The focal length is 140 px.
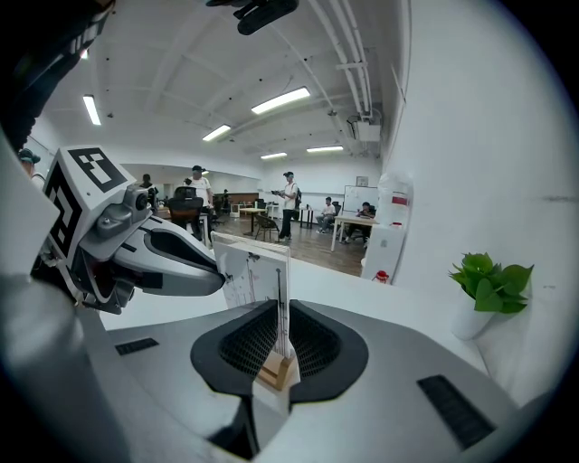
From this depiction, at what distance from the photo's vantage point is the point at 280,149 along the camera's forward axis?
4701 mm

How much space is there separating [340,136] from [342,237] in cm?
291.6

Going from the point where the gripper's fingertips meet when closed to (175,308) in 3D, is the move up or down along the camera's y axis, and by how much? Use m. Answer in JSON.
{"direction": "down", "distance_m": 0.126}

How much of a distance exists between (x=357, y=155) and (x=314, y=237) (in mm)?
3286

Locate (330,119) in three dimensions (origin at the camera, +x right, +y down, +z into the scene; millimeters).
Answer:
(1037, -2770, 2797)

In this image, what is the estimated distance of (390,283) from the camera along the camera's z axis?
0.983m

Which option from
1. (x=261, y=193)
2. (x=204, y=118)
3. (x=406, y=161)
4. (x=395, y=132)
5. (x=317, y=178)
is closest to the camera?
(x=406, y=161)

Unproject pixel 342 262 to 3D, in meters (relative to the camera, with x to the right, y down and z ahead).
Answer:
(0.907, 0.533, 2.218)

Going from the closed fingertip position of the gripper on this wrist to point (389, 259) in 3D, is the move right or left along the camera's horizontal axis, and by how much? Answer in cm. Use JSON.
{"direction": "right", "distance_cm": 84.4}

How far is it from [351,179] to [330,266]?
361.9cm

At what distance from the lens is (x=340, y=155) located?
14.389ft

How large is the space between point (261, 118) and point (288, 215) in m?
2.603

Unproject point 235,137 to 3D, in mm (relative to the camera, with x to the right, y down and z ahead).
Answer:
(-1773, -3121, 3923)

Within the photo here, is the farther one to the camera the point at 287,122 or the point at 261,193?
the point at 261,193

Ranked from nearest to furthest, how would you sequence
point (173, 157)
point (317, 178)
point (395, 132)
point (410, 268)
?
1. point (410, 268)
2. point (395, 132)
3. point (173, 157)
4. point (317, 178)

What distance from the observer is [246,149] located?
15.550 feet

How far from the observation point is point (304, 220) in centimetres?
506.5

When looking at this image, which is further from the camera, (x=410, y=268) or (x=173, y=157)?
(x=173, y=157)

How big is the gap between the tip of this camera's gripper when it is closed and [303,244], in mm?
2993

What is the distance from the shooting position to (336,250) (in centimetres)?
276.5

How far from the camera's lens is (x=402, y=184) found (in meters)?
0.905

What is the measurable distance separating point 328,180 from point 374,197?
173.2cm

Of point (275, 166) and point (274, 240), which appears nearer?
point (274, 240)

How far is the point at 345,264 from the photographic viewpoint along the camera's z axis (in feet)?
7.029

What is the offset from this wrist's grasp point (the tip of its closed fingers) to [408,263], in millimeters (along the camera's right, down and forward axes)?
(809, 164, 635)

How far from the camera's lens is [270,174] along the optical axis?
5233 mm

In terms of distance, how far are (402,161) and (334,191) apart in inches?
138.84
